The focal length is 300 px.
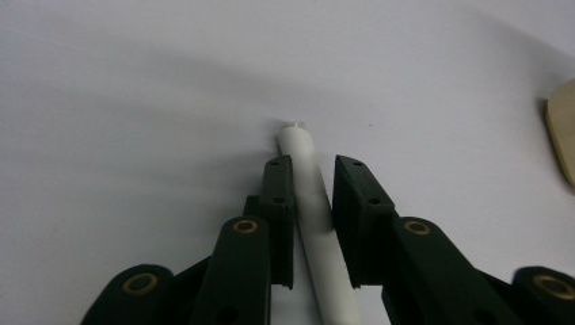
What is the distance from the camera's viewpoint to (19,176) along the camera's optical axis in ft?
0.282

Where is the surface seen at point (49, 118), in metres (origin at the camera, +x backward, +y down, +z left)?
(-0.093, -0.014, 0.076)

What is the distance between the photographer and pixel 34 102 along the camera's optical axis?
9.3 cm

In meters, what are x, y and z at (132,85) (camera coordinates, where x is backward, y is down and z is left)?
(-0.106, -0.028, 0.056)

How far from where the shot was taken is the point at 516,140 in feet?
0.617

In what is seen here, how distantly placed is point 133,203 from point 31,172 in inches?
1.16

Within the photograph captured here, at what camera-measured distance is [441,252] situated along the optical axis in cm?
6.1

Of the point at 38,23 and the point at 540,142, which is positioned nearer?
the point at 38,23

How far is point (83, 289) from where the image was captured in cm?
8.4

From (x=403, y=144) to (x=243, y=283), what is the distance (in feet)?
0.395

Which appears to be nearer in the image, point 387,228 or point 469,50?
point 387,228

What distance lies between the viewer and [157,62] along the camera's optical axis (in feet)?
0.369

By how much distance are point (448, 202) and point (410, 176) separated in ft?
0.085

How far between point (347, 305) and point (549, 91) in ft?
0.812

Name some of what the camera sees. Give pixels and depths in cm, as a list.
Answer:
- white marker pen (305, 159): 9.9 cm

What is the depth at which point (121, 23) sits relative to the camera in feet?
0.366

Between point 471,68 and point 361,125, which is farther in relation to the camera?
point 471,68

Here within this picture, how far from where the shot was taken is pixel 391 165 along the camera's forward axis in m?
0.141
